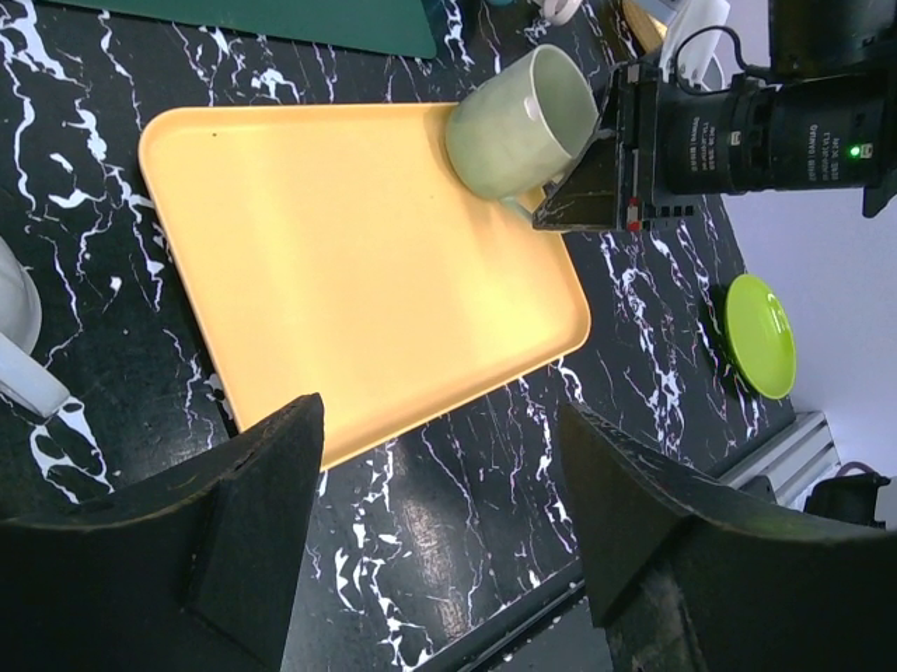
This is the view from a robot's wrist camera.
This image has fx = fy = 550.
Q1. How much space is there between your fingertips and the handle at [25, 381], in centimetres?
A1. 17.2 cm

Q2. In image terms, is the orange tray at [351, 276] left of the end effector? Reply YES or NO.
A2. YES

Q3. Please find the distance between the mug at [522, 129] and the gripper's fingertips. I need it in centimetres.
A3. 26.9 cm

